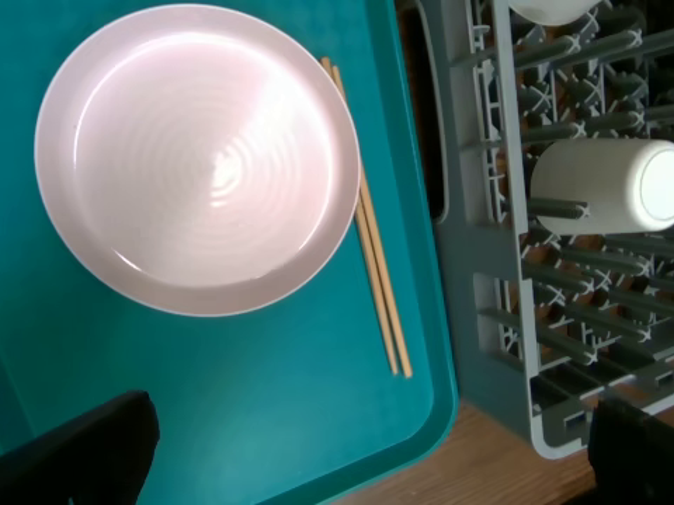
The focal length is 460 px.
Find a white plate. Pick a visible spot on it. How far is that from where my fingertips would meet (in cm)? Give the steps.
Where the fingertips would meet: at (370, 415), depth ≈ 9.5 cm
White plate: at (197, 147), depth ≈ 28.7 cm
Forward = object depth - fingertip depth = 28.7 - 9.5 = 19.2 cm
Right of the fingertips ≈ -11.1 cm
Down from the fingertips ≈ -10.1 cm
Straight-line distance = √(forward² + right² + down²) = √(19.2² + (-11.1)² + (-10.1)²) = 24.4 cm
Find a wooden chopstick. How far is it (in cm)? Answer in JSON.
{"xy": [371, 243], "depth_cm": 33.9}
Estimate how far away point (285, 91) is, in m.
0.298
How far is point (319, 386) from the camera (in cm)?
34.4
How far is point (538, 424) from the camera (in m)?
0.301
